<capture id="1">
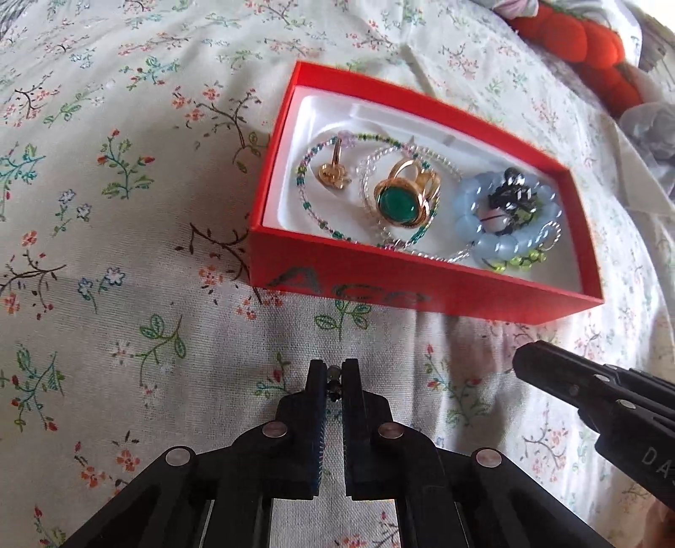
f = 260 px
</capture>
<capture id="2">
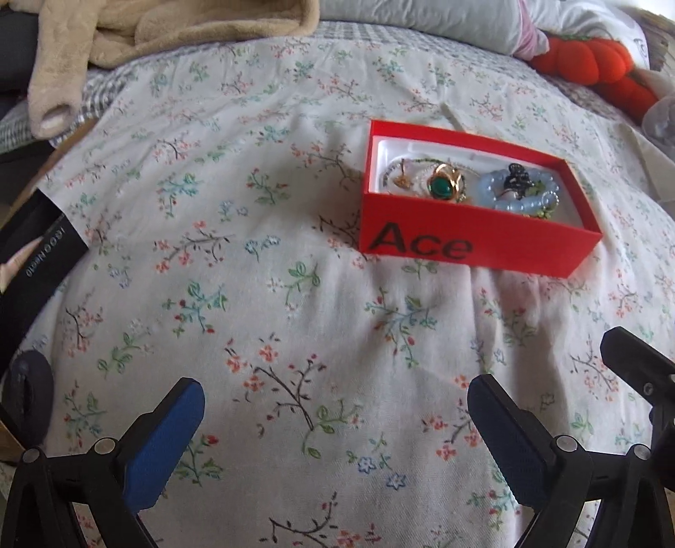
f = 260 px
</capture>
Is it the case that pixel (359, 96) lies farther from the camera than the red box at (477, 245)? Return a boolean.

true

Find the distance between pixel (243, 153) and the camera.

0.268 meters

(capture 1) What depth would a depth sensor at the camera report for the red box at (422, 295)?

0.131 meters

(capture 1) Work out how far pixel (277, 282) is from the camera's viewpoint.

0.128 meters

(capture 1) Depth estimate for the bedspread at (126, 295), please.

0.109 meters

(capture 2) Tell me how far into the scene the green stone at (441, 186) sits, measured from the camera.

0.191 meters

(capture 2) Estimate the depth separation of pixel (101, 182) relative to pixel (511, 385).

0.083 meters

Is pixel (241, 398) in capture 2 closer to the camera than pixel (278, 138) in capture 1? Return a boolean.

false

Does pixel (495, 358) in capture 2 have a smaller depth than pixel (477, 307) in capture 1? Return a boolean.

false

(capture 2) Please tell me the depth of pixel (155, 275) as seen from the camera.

0.192 meters

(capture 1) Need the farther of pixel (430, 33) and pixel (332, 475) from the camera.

pixel (430, 33)

